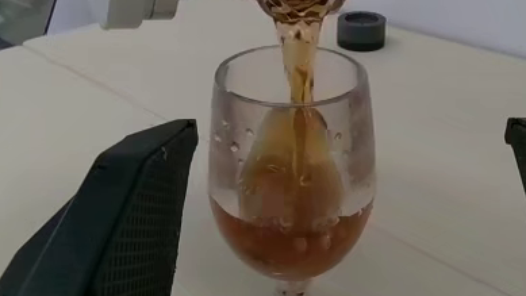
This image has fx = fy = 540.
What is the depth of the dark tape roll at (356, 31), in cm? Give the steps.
True size: about 6.1 cm
Edges: (337, 31), (384, 31)
Apparent size = 384 - 337 = 47 px
Depth = focal length * true size / apparent size = 540 * 6.1 / 47 = 70.1 cm
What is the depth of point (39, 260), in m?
0.06
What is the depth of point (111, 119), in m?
0.53
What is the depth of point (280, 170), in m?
0.21
